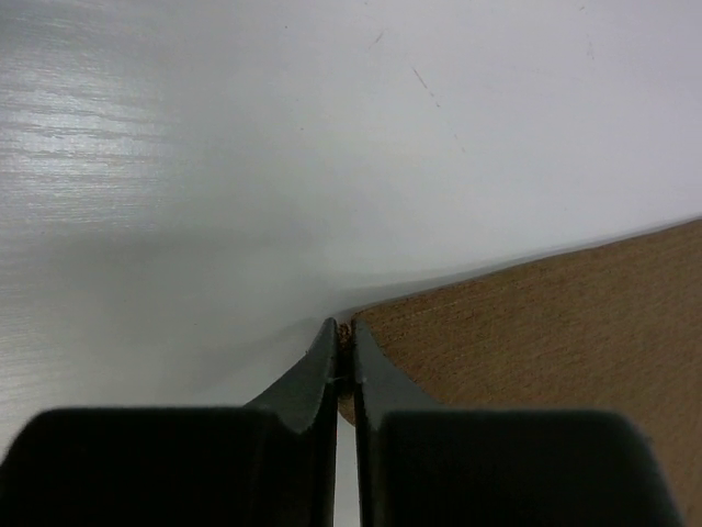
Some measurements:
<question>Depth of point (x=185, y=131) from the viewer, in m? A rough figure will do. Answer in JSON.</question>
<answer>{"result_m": 0.13}</answer>
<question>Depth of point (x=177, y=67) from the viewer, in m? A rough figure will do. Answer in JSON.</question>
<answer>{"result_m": 0.12}</answer>
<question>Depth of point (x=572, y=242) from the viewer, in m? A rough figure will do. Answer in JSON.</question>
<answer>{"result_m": 0.24}</answer>
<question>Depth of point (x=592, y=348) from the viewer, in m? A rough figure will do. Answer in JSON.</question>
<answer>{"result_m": 0.26}</answer>
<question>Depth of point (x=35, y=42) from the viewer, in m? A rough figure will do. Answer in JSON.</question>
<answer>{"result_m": 0.11}</answer>
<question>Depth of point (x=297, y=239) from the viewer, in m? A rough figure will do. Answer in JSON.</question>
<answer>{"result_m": 0.15}</answer>
